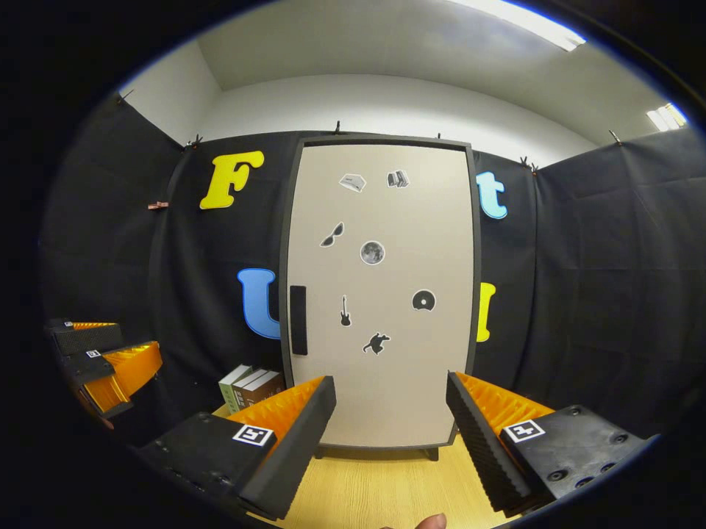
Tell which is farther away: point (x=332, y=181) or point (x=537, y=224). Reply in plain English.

Between point (x=332, y=181) and point (x=537, y=224), the one lying at greater depth is point (x=537, y=224).

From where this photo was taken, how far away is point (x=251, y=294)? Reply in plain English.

Point (x=251, y=294) sits 82.6 centimeters from the camera.

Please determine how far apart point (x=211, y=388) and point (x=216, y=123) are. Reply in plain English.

The straight-line distance between point (x=211, y=388) and point (x=216, y=123) is 147.7 centimeters.

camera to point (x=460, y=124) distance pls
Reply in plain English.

From the lens, point (x=460, y=124) is about 123.9 centimeters away.

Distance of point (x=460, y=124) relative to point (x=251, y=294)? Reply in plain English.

A string stretched from point (x=251, y=294) to point (x=460, y=124) would measure 168.6 centimeters.

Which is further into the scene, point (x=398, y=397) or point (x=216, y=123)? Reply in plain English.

In terms of distance to the camera, between point (x=398, y=397) and point (x=216, y=123) the larger belongs to point (x=216, y=123).

